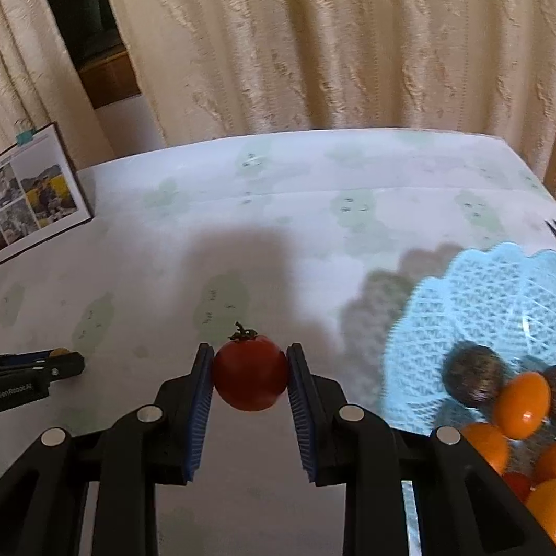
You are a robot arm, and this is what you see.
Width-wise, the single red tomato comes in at 2.9cm.
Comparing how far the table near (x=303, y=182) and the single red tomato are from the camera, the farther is the table.
